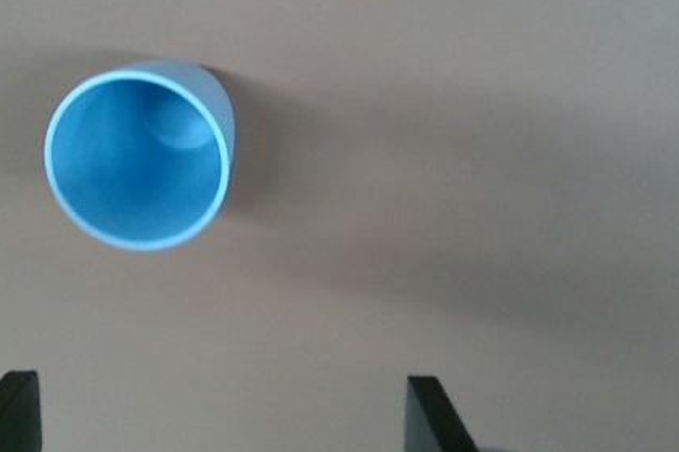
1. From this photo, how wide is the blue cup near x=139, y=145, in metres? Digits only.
0.078
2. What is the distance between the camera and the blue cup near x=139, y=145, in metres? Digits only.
0.348
